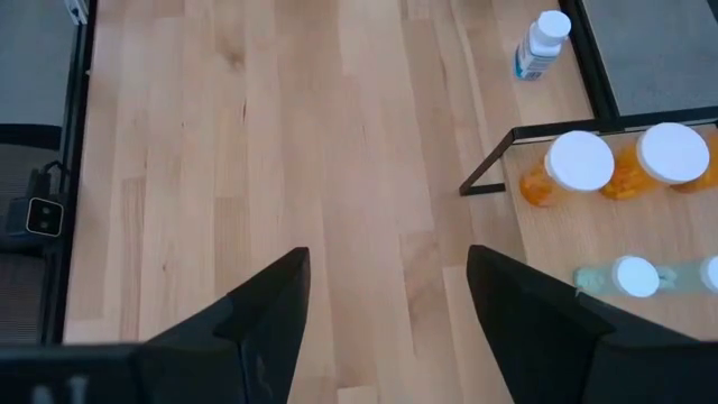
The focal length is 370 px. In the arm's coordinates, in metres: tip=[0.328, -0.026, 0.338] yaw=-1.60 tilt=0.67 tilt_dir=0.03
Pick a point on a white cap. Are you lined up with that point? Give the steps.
White cap: pixel (674, 156)
Going straight down, the gripper lands at: (382, 305)
Offset right in the picture ≈ 0.205 m
Offset up in the picture ≈ 0.093 m
Picture right, in the arm's axes = (cos(yaw), sin(yaw)) = (cos(-1.60), sin(-1.60)) = (-0.029, -1.000)
Picture up, in the arm's axes = (-sin(yaw), cos(yaw)) = (1.000, -0.029)
Move = offset right · picture right + offset up · picture up = 0.205 · (-0.029, -1.000) + 0.093 · (1.000, -0.029) = (0.087, -0.208) m
New position = tip + move = (0.328, -0.026) + (0.087, -0.208) = (0.415, -0.234) m
Distance to move = √(0.087² + (-0.208)²) = 0.225 m
Lined up (within 0.02 m)? 0.225 ≥ 0.02, so no
